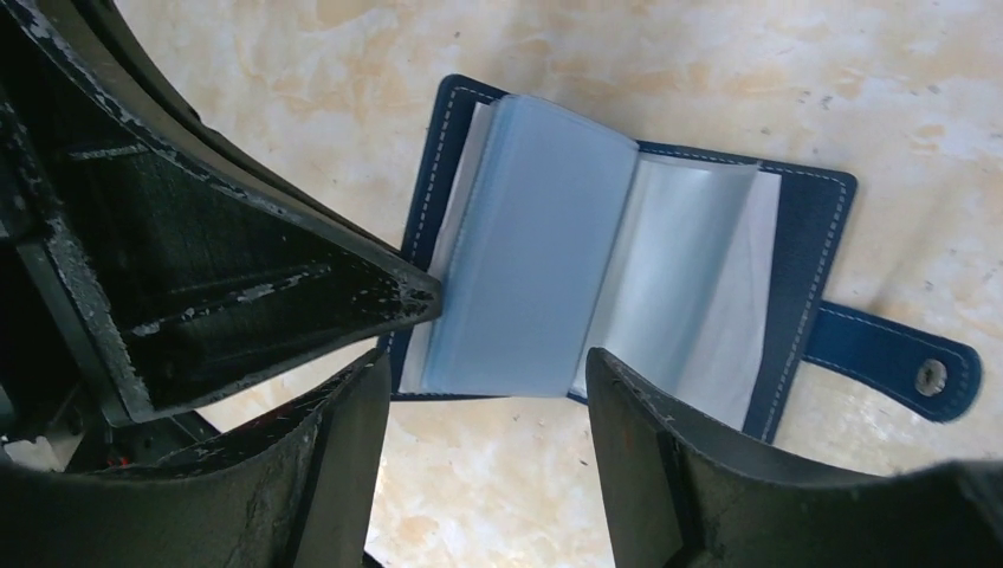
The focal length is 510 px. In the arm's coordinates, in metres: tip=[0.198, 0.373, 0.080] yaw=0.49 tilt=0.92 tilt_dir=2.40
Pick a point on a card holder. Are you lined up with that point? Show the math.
Card holder: at (934, 391)
Going straight down, the gripper lands at: (517, 348)
Offset right in the picture ~ 0.121 m
Offset up in the picture ~ -0.010 m
Picture right, in the arm's axes = (cos(yaw), sin(yaw)) = (cos(0.49), sin(0.49)) = (0.882, 0.471)
Picture up, in the arm's axes = (-sin(yaw), cos(yaw)) = (-0.471, 0.882)
Move = offset right * picture right + offset up * picture up = 0.121 * (0.882, 0.471) + (-0.010) * (-0.471, 0.882) = (0.111, 0.048) m
New position = tip + move = (0.198, 0.373) + (0.111, 0.048) = (0.309, 0.421) m
Distance to move = sqrt(0.111**2 + 0.048**2) = 0.121 m
Lined up (within 0.02 m)? 0.121 >= 0.02, so no
